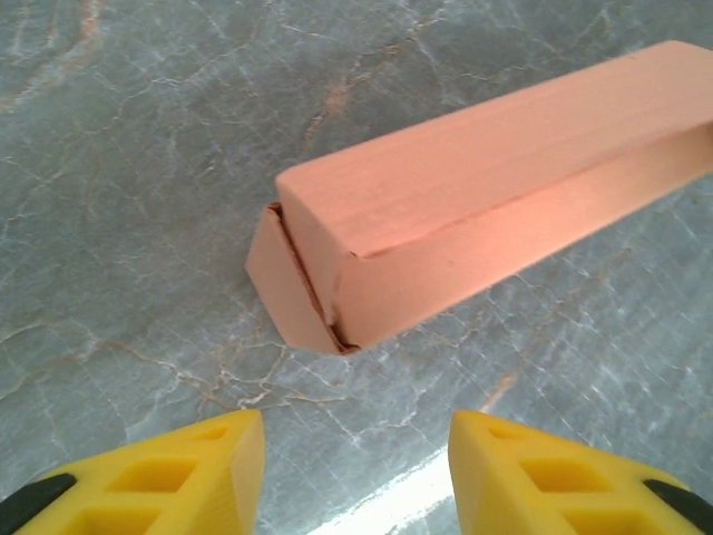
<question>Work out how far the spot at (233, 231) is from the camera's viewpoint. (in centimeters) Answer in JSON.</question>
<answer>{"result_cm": 19.8}</answer>
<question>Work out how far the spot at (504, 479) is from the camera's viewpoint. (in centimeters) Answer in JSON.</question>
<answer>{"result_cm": 6.4}</answer>
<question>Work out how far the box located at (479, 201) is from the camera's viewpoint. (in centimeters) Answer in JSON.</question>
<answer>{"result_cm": 9.0}</answer>
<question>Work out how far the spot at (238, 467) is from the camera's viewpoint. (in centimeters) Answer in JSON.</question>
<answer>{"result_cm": 7.6}</answer>
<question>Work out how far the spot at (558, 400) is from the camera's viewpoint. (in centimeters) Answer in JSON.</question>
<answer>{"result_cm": 23.3}</answer>
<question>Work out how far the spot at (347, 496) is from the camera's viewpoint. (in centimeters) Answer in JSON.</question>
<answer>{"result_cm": 19.6}</answer>
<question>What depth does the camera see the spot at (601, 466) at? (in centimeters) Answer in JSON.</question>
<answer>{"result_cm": 6.7}</answer>
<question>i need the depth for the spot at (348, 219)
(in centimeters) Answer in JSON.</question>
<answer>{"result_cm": 8.4}</answer>
